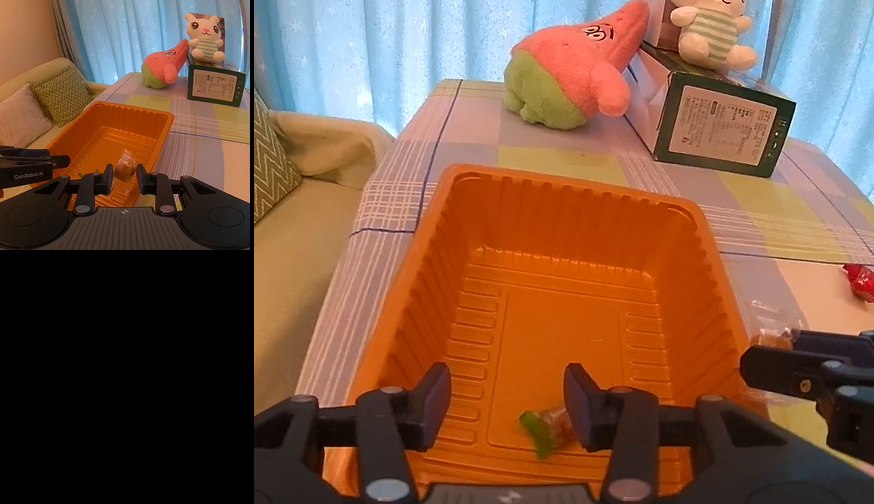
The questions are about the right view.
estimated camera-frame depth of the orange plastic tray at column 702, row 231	31.5 cm
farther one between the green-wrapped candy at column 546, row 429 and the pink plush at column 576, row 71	The pink plush
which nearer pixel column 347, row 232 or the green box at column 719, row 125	The green box at column 719, row 125
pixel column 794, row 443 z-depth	6.9 cm
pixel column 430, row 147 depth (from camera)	46.7 cm
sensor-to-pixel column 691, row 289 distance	29.7 cm
